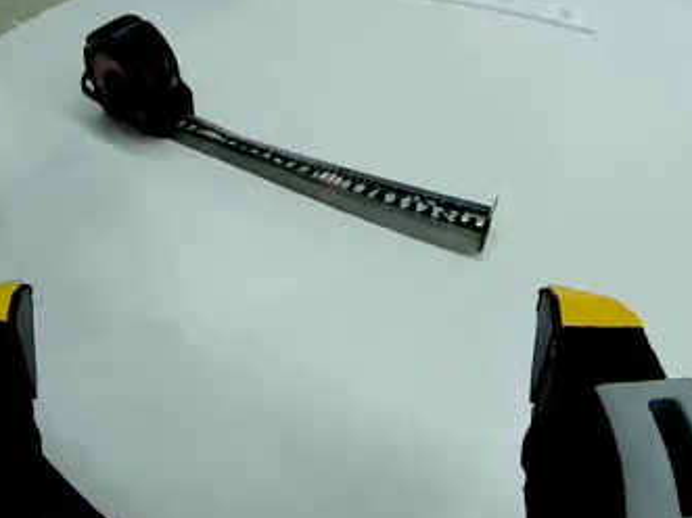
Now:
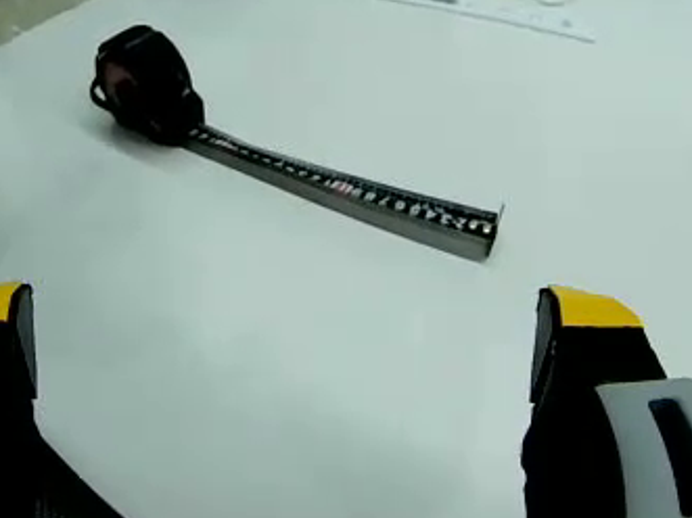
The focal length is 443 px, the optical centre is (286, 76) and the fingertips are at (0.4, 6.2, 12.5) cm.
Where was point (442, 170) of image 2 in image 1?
[433, 161]
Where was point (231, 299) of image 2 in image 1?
[216, 293]
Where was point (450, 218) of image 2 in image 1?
[442, 211]
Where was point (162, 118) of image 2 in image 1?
[148, 108]
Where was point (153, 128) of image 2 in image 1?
[140, 118]
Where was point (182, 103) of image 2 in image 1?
[171, 93]
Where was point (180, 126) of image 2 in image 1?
[168, 117]
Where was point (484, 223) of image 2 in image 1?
[476, 216]
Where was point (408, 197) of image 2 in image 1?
[399, 189]
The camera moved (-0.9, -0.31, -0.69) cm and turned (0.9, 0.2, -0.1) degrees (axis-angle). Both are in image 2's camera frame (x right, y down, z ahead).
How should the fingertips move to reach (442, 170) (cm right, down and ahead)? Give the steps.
Same point in image 1: (433, 161)
Lens distortion: small
Corrected for the turn = (433, 161) rotated by (-0.9, -0.2, 0.1) degrees = (432, 168)
Disparity in x = 432 - 442 = -10 px
Pixels from centre = 432 - 286 = 146 px
Depth = (focal length * move right - pixels from centre * move ahead) / disparity = (443 * (-0.9) - 146 * (-0.69)) / (-10) = (-398.7 - (-100.74)) / (-10) = -297.96 / (-10) = 29.8 cm
Right of the camera: about 11.1 cm
Down from the camera: about 6.7 cm
Offset = (right, down, depth) - fingertips = (11.1, 6.7, 29.8) - (0.4, 6.2, 12.5) = (10.7, 0.5, 17.3) cm
Between the fingers? no
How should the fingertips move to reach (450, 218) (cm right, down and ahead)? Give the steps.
Same point in image 1: (442, 211)
Lens distortion: too large to triangulate
Depth: about 24.1 cm
Right of the camera: about 9.8 cm
Down from the camera: about 8.4 cm
Offset = (right, down, depth) - fingertips = (9.8, 8.4, 24.1) - (0.4, 6.2, 12.5) = (9.4, 2.2, 11.6) cm
Between the fingers? no
